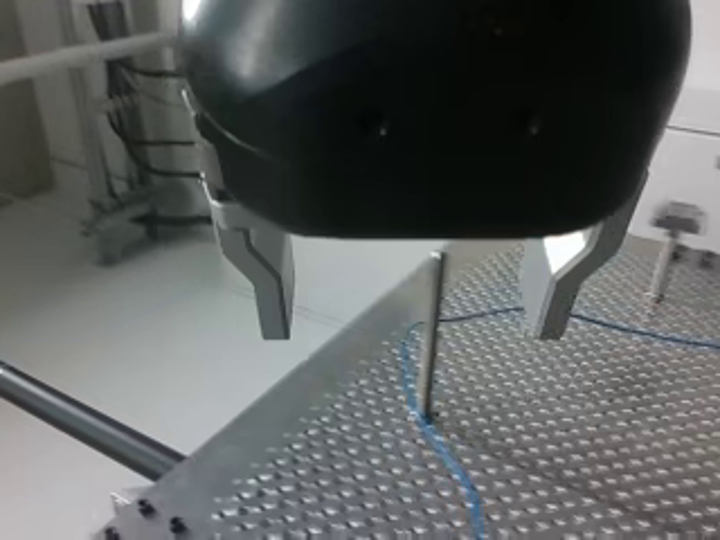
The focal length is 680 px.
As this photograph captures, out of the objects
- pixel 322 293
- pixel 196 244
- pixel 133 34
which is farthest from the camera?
pixel 196 244

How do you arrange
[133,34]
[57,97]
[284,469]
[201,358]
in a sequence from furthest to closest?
[57,97] > [133,34] > [201,358] > [284,469]

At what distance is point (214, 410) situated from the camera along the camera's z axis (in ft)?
5.291

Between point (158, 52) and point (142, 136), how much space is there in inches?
10.29

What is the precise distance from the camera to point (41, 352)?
71.47 inches

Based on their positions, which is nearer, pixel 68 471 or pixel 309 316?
pixel 68 471

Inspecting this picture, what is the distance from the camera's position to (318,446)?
0.537 metres

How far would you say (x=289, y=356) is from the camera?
181.1 centimetres

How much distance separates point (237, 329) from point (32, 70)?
2.731ft

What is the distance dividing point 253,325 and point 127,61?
878mm

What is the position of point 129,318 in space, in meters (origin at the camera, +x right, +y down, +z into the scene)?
(-0.662, 0.139, 1.962)

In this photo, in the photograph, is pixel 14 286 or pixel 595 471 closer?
pixel 595 471

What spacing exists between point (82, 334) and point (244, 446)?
1516 mm

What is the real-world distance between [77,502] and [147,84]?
128.4cm

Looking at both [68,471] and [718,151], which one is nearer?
[718,151]

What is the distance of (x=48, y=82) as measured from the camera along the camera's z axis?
255.3cm

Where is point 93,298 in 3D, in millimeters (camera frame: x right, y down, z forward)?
(-802, 85, 2061)

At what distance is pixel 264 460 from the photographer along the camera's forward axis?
52.3 centimetres

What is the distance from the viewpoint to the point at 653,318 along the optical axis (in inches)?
28.28

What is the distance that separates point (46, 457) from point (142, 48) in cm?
116.2

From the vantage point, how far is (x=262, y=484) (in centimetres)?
50.0

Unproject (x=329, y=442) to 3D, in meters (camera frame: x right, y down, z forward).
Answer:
(-0.024, 0.138, 0.542)

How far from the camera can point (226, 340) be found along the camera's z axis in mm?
1870
